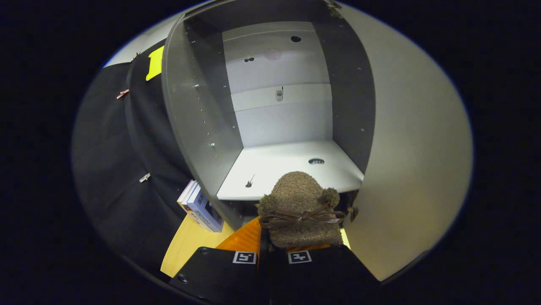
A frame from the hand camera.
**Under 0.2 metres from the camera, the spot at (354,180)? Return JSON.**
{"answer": false}

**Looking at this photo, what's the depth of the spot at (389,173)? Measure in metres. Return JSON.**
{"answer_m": 0.165}

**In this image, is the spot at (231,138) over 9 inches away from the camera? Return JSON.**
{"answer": true}

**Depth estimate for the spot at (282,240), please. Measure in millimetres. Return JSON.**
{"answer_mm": 85}

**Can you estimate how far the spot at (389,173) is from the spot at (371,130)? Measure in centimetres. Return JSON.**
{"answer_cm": 10.7}

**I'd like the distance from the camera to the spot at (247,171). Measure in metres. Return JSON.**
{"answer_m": 0.359}

